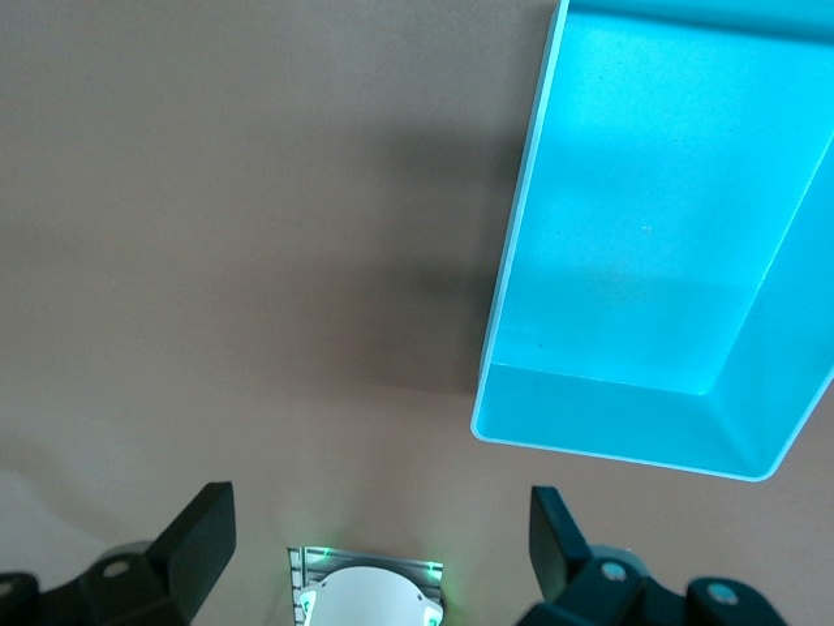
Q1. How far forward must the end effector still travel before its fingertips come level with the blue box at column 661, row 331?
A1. 29.3cm.

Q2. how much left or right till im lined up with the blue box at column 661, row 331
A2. Right by 23.3cm.

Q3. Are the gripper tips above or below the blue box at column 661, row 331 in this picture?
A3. Below.

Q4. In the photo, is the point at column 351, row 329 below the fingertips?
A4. No.

